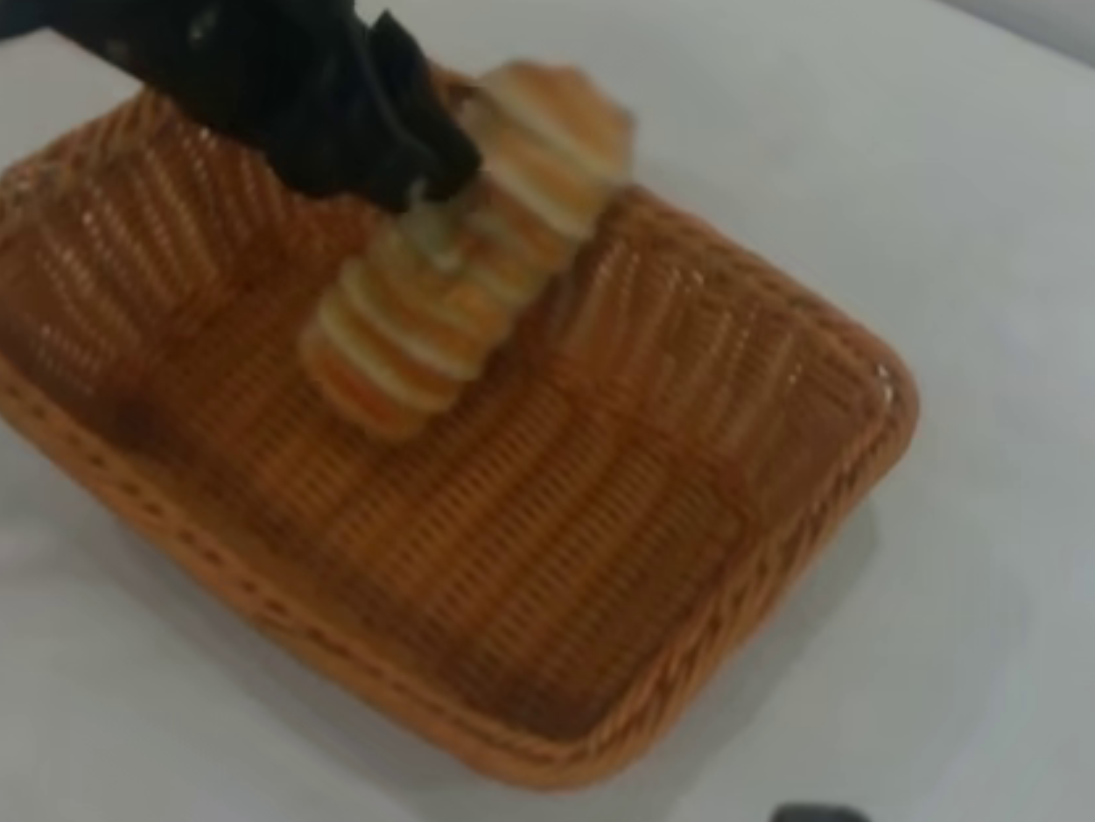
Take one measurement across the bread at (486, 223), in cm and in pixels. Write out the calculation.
Real size ≈ 15.0 cm
Endpoints: (344, 418), (589, 83)
Apparent size = √((589 − 344)² + (418 − 83)²) = 415 px
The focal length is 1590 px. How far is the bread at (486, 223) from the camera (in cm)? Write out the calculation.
Distance = focal length × real size ÷ apparent size = 1590 × 15.0 ÷ 415 = 57.5 cm
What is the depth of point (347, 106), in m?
0.46
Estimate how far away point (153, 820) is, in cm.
54.1
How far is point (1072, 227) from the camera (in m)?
0.68
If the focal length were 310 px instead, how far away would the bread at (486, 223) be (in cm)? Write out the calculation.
Distance = focal length × real size ÷ apparent size = 310 × 15.0 ÷ 415 = 11.2 cm
